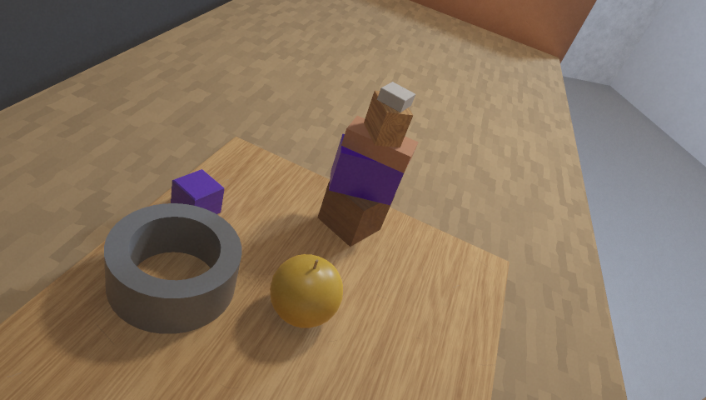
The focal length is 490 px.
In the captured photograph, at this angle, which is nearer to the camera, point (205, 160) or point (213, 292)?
point (213, 292)

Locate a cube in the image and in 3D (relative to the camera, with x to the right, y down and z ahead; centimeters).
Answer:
[351,216], at (-0.1, 1.8, 54.5)

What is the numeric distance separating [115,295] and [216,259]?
93 millimetres

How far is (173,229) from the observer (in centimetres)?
46.7

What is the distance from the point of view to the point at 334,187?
53.7cm

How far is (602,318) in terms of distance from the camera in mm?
593

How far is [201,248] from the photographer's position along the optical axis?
48.1cm

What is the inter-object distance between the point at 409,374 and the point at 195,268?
227 mm

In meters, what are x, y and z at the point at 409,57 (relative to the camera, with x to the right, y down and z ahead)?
(0.123, -0.312, 1.077)

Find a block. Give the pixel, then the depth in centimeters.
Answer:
(395,97), 47.4 centimeters

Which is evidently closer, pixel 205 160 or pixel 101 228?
pixel 101 228

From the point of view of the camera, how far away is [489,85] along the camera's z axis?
1.082m

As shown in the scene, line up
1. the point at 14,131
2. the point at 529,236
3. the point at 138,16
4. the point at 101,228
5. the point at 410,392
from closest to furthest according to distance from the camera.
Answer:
the point at 410,392
the point at 101,228
the point at 14,131
the point at 529,236
the point at 138,16

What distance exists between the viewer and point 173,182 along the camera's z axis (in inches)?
20.12

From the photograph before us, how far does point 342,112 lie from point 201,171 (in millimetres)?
329

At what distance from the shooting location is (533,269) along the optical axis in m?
0.628

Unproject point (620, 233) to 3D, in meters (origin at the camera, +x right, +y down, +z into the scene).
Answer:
(1.381, 0.174, 2.545)

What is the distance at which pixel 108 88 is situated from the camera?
2.205ft

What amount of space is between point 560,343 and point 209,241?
39.0 centimetres
